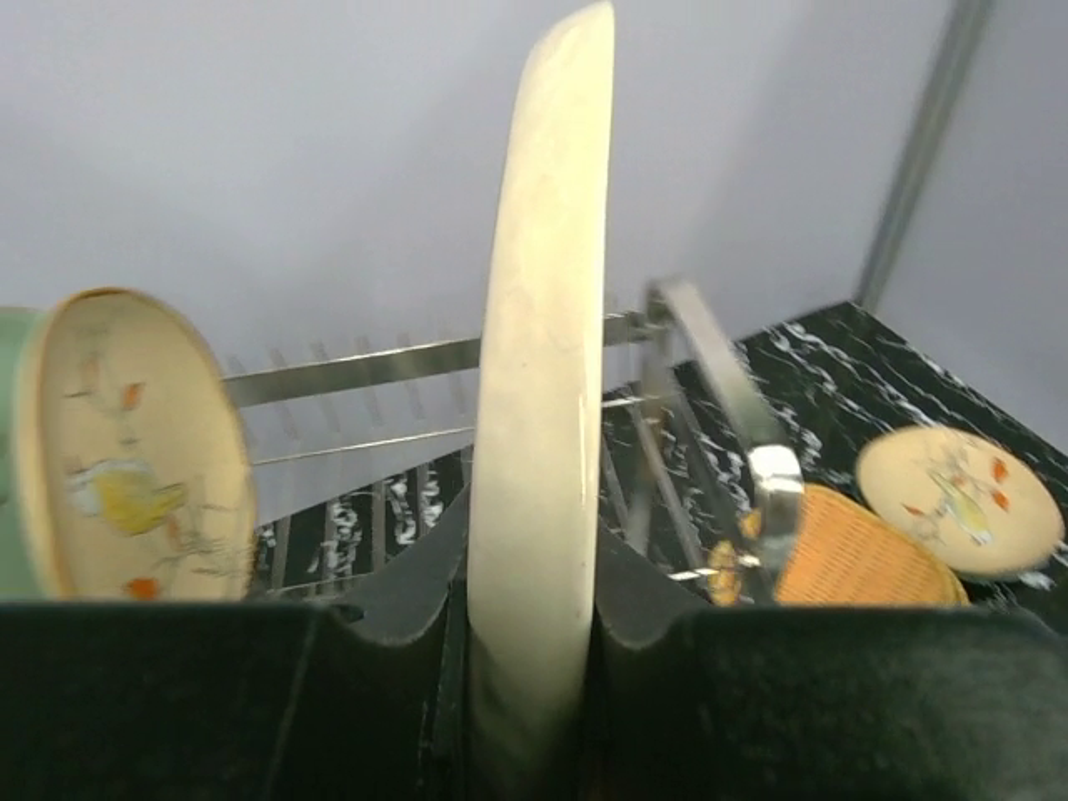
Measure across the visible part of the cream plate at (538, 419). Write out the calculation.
True size ≈ 1.5 cm
Edge pixels: (480, 398), (602, 403)
Size in the image = sqrt((602 - 480)^2 + (403 - 398)^2) = 122 px
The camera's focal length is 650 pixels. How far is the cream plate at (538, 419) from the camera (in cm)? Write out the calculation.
Distance from the camera = focal length * true size / size in the image = 650 * 1.5 / 122 = 8.0 cm
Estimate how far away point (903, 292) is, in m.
0.969
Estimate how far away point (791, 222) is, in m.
0.863
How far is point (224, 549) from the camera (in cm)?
38.8
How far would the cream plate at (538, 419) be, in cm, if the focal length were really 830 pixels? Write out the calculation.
Distance from the camera = focal length * true size / size in the image = 830 * 1.5 / 122 = 10.2 cm
